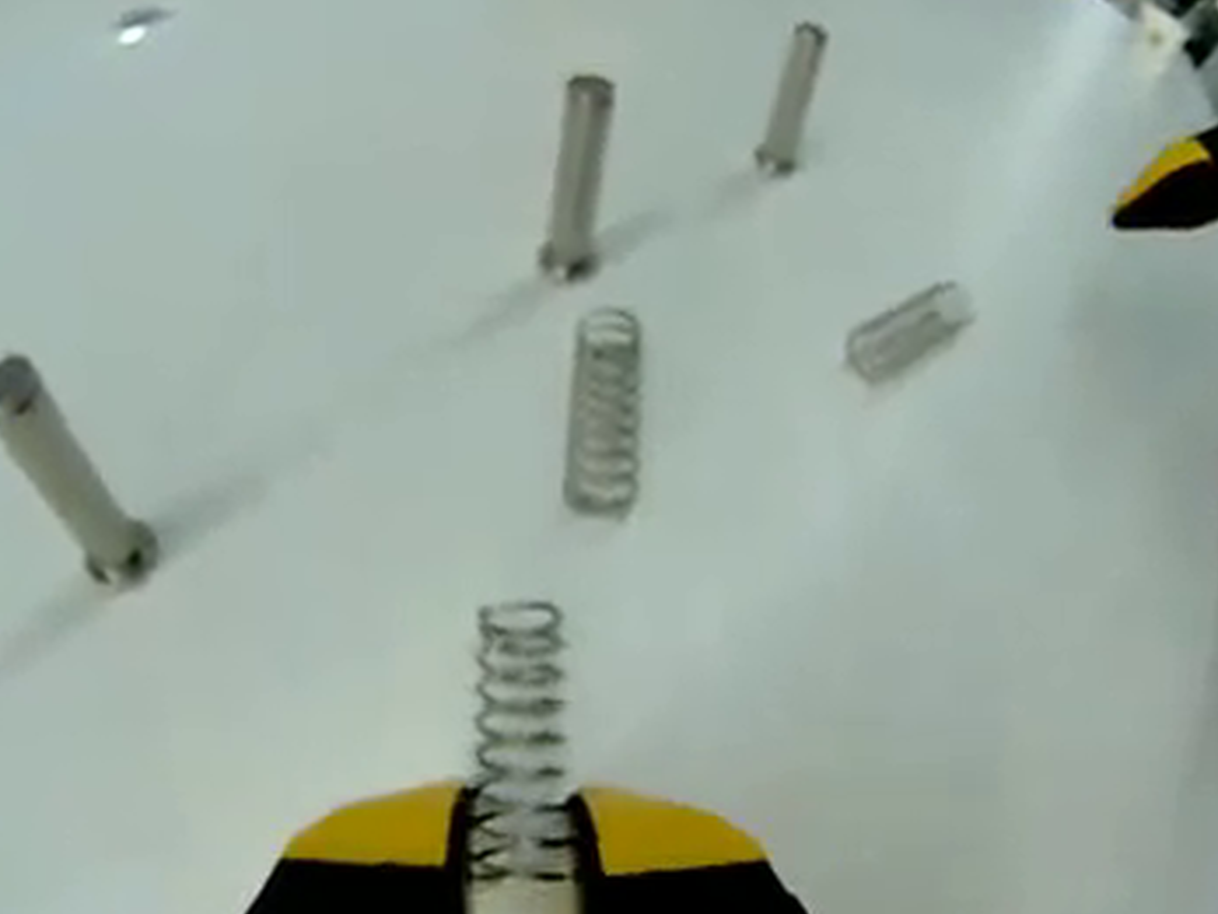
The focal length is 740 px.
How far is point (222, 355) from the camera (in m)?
0.182
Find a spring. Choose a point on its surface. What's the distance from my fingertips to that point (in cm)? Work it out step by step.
Where the fingertips would meet: pixel (527, 789), depth ≈ 11.6 cm
Spring: pixel (519, 828), depth ≈ 11.2 cm
Ahead = object depth - fingertip depth = 11.2 - 11.6 = -0.4 cm
Right of the fingertips ≈ -0.1 cm
Down from the fingertips ≈ 0.6 cm
Straight-line distance = √(ahead² + right² + down²) = √((-0.4)² + (-0.1)² + 0.6²) = 0.7 cm
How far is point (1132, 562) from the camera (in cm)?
15.5
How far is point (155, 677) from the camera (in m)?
0.130
